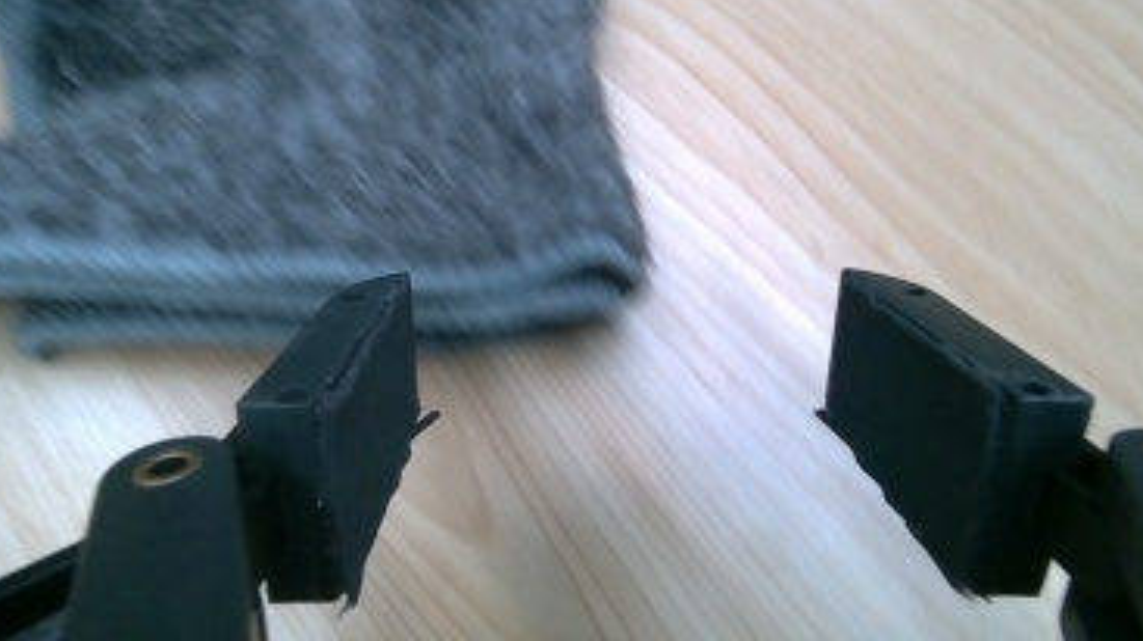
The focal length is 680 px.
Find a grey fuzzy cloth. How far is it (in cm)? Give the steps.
Position in the image: (297, 60)
Opposite edges: (20, 122), (605, 122)
Size in the image = 605 - 20 = 585 px
True size ≈ 13.5 cm
Depth = focal length · true size / size in the image = 680 · 13.5 / 585 = 15.7 cm
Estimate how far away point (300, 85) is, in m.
0.160
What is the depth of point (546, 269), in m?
0.142
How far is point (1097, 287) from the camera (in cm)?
17.3
